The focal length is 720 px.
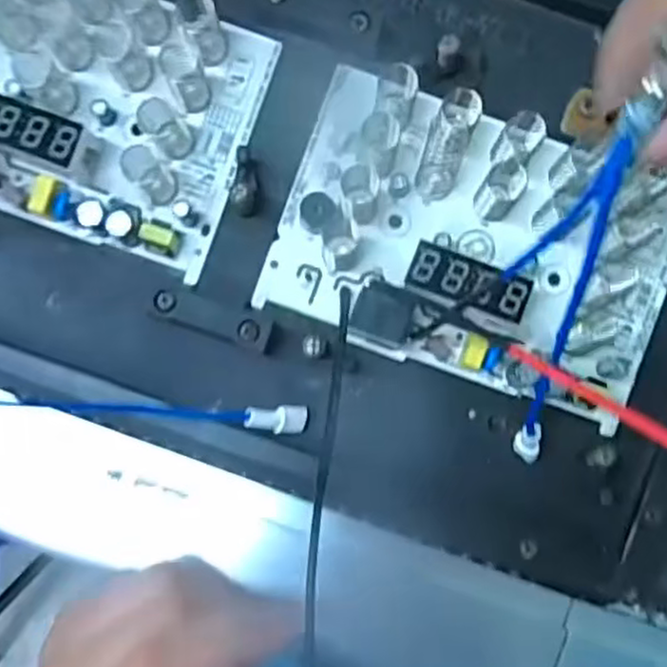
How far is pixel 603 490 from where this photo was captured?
25.2 centimetres

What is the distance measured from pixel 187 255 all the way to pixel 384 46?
102 mm

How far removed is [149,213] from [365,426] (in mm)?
108

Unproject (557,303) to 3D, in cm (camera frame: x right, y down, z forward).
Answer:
(7.9, -0.9, 25.9)

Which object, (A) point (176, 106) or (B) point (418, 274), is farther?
(A) point (176, 106)

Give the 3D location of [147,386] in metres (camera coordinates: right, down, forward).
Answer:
(-0.066, 0.020, 0.254)

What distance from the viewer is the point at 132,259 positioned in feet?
0.856

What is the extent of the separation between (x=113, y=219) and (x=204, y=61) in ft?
0.219

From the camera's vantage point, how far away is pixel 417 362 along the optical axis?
0.840 ft

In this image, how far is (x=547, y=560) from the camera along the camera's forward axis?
24.6 cm

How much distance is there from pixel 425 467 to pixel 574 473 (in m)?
0.053

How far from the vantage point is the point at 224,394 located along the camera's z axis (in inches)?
10.06

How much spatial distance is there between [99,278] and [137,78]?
7.2cm

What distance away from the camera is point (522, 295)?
23.9 centimetres

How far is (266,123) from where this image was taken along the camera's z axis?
267 mm

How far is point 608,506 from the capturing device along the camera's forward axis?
9.90 inches

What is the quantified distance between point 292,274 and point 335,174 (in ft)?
0.126

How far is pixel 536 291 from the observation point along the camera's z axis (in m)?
0.257

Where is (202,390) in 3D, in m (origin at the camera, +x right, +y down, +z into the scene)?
(-0.046, 0.021, 0.254)

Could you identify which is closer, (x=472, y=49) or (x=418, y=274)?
(x=418, y=274)

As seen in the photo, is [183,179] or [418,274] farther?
[183,179]
